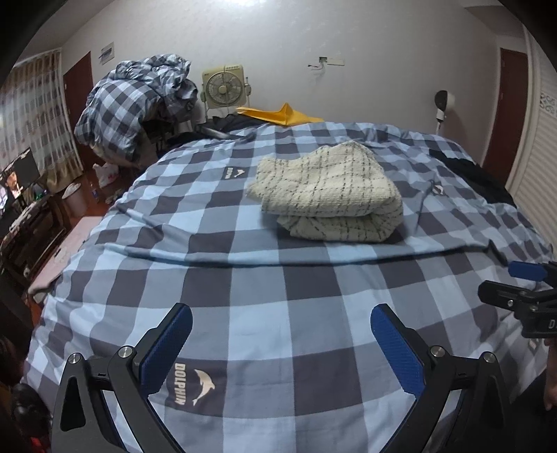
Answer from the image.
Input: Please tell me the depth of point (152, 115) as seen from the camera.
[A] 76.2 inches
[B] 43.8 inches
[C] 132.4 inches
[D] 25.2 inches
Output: B
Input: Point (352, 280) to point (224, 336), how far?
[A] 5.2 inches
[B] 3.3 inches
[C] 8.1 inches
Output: C
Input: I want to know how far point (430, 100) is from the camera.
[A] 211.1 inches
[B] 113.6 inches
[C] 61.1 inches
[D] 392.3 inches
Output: C
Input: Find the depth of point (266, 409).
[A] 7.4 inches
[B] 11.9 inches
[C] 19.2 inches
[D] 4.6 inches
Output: A
